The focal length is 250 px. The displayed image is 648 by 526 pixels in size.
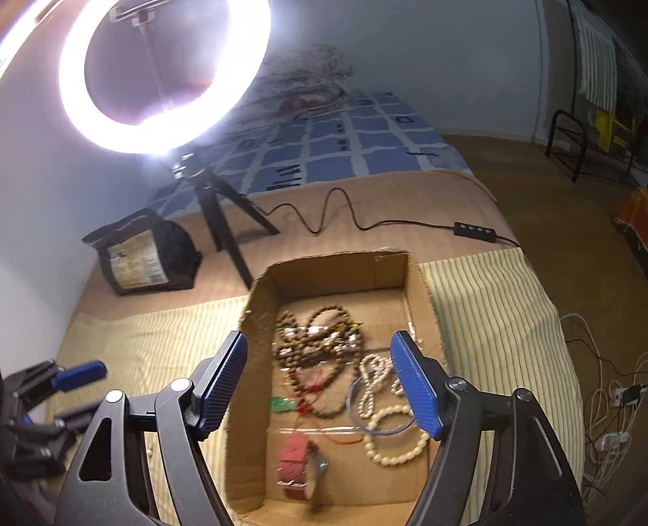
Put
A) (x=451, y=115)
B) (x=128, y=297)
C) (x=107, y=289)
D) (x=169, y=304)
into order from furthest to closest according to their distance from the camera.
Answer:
(x=451, y=115)
(x=107, y=289)
(x=128, y=297)
(x=169, y=304)

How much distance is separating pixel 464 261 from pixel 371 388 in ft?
0.662

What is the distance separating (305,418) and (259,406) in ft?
0.151

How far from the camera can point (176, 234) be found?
0.345 meters

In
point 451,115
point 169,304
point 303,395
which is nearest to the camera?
point 303,395

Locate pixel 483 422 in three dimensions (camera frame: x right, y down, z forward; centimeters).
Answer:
(5.2, 4.8, 5.4)

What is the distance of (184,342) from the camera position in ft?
0.987

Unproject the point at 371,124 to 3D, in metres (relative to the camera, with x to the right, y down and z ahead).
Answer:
(0.181, -0.494, 0.731)

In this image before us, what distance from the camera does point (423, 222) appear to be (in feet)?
1.176

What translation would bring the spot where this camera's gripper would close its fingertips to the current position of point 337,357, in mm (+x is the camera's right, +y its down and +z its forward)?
(19, 53, 113)

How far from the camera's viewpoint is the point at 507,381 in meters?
0.184

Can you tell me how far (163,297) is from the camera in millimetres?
373

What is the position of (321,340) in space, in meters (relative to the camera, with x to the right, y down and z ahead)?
(0.003, 0.075, 0.257)

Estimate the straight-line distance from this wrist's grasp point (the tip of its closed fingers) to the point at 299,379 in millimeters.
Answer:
135

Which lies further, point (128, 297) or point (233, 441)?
point (128, 297)

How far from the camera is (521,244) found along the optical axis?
65.8cm

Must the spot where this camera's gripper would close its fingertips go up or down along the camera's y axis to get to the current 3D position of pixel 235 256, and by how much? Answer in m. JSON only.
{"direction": "up", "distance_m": 0.054}

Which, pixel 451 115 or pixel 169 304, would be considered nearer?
pixel 169 304

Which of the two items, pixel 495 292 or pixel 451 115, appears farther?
pixel 451 115

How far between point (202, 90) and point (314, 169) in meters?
0.392

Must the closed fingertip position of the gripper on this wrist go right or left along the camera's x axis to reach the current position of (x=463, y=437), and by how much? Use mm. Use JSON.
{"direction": "right", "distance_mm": 37}

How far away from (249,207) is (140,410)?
0.336m

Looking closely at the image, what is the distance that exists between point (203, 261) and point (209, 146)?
2.624 ft

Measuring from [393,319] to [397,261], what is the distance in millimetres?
63

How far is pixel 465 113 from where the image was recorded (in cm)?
115.0

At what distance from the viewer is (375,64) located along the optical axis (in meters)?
1.014

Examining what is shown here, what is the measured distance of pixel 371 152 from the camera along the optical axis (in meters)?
0.575
